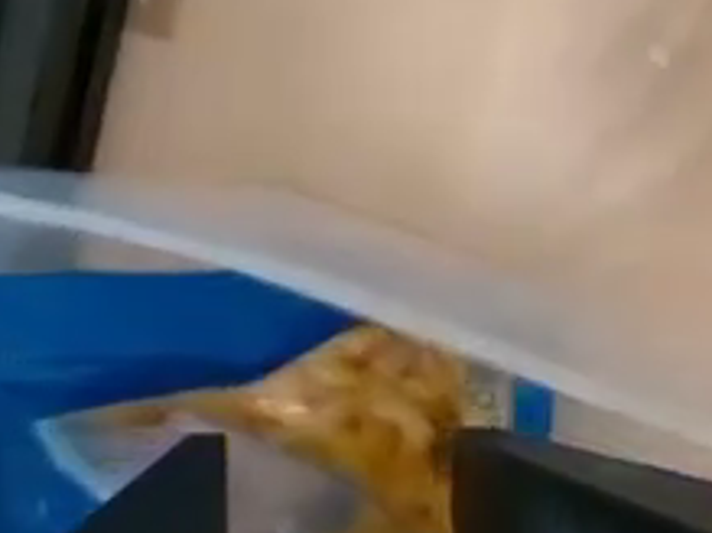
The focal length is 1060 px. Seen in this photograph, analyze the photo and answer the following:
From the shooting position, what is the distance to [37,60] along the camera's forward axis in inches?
5.30

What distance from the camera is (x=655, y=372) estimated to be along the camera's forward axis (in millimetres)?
129

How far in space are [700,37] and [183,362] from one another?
7.2 centimetres

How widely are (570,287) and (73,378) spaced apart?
0.063 m

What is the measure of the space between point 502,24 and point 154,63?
4.8 centimetres

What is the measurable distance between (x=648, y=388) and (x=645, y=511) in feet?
0.182

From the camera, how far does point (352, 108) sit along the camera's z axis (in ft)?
0.464

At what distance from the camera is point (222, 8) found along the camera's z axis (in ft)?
0.473

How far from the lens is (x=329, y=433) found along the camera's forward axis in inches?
4.61

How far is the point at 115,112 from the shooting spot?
15.0 cm

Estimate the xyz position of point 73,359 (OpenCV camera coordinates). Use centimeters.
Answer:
(-3.3, 1.1, 11.9)

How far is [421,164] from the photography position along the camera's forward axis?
14.0 centimetres

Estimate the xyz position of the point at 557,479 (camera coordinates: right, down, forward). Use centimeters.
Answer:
(1.6, 1.7, 8.5)

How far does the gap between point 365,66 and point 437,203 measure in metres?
0.020

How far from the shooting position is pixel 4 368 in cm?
12.0

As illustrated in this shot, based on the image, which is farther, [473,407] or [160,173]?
[160,173]

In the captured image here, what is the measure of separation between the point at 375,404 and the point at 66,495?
1.52 inches

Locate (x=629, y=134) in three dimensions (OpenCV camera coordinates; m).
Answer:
(0.033, -0.016, 0.133)

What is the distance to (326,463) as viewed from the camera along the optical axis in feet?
0.387
